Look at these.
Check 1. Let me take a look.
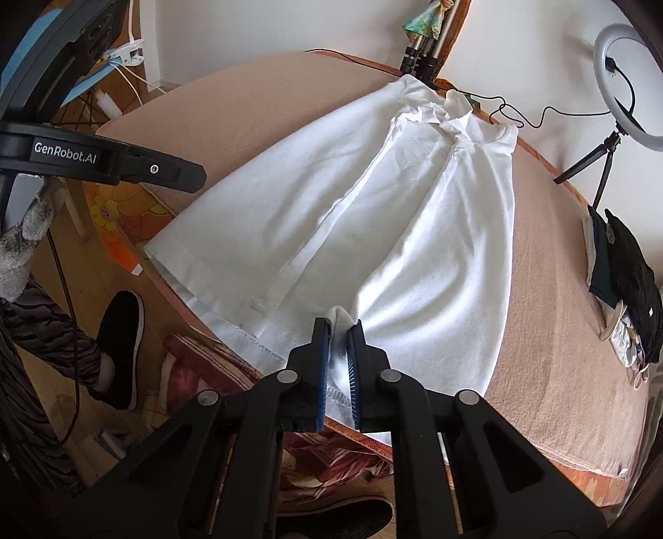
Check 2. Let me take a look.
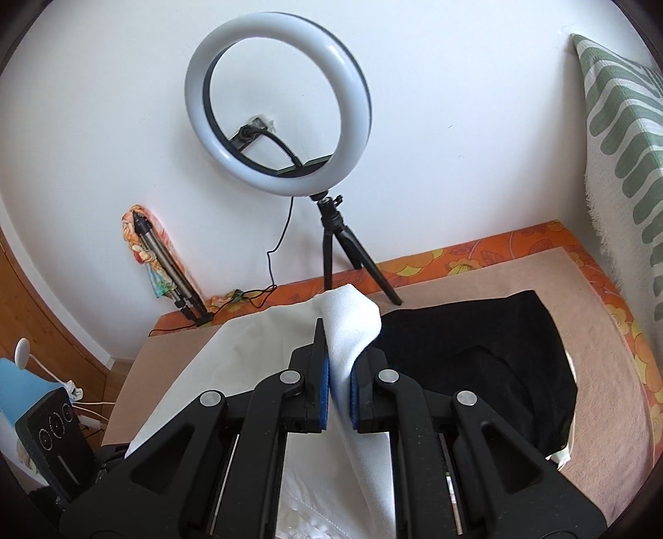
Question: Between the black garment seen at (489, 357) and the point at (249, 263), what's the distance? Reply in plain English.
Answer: Roughly 0.484 m in a straight line.

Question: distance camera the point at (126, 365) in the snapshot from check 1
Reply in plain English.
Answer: It's roughly 0.344 m from the lens.

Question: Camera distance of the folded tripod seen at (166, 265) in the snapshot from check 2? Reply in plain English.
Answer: Roughly 0.498 m from the viewpoint.

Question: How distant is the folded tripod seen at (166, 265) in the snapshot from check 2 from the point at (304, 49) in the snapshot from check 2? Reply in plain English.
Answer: About 0.524 m apart.

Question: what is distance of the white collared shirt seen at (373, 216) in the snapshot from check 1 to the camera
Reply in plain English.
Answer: 0.175 m.

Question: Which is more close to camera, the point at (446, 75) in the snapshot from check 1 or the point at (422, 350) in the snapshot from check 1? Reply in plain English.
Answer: Pretty sure it's the point at (422, 350) in the snapshot from check 1.

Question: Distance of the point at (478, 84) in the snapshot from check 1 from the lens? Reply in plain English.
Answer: It's about 0.404 m away.

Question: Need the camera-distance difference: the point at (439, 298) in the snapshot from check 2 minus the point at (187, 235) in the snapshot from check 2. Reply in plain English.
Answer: I'd say -0.105 m.

